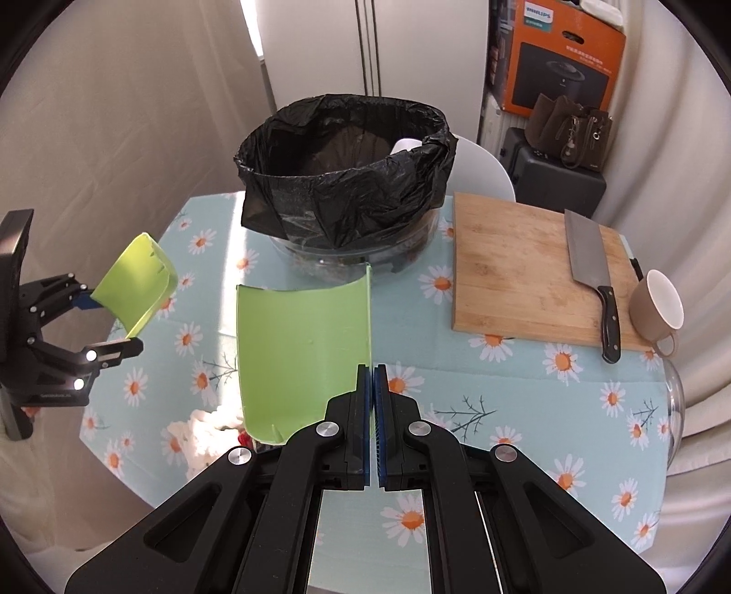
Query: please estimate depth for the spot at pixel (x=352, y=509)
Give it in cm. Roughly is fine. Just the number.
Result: 23
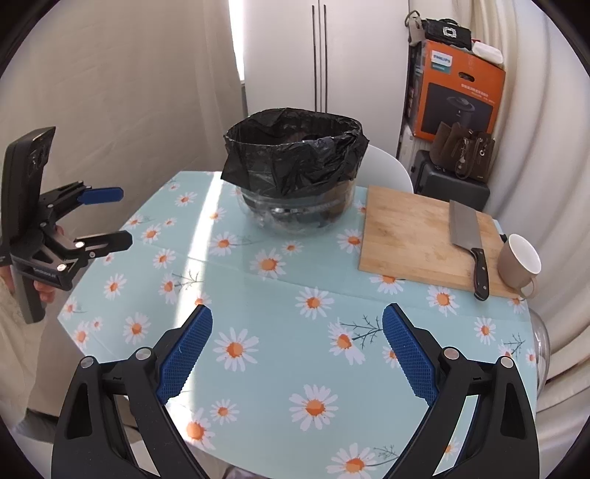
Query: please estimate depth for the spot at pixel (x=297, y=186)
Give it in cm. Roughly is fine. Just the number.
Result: 31
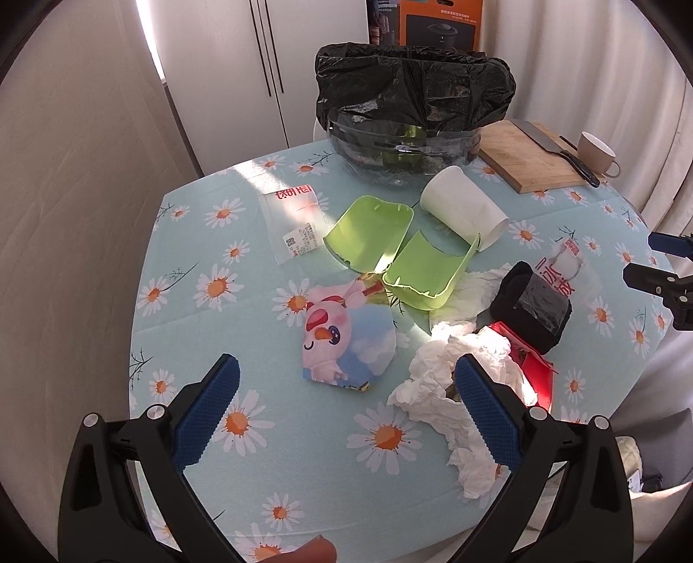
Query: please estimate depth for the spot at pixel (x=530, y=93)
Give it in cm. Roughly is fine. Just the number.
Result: 67
